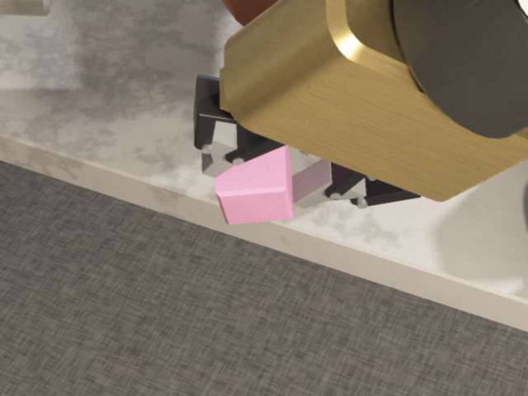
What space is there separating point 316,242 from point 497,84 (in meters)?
0.458

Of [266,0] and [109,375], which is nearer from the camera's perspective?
[266,0]

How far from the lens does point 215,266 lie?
2056 mm

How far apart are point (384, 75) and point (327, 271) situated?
164.1 cm

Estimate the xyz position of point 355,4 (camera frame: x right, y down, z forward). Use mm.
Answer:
(30, -63, 410)

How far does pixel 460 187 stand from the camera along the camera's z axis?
485 mm

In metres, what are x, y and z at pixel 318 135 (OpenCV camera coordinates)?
(0.019, -0.022, 0.446)

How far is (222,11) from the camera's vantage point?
3.362 feet

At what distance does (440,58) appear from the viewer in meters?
0.403

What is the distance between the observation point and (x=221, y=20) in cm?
101.7

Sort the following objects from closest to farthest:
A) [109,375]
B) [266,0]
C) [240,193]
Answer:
[240,193] < [266,0] < [109,375]

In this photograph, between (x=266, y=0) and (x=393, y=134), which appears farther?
(x=266, y=0)

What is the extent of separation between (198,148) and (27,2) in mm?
408

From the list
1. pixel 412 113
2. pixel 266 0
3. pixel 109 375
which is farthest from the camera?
pixel 109 375

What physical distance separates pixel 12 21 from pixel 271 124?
630 mm

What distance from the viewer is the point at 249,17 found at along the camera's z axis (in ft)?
2.774

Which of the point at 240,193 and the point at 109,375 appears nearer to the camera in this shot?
the point at 240,193

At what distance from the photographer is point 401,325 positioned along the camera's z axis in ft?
6.435

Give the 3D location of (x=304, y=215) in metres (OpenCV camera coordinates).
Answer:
(0.028, 0.012, 0.858)

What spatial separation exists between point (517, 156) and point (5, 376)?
1.546m

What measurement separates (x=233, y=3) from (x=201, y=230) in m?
1.299

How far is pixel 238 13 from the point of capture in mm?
839

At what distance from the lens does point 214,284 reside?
2.029 meters
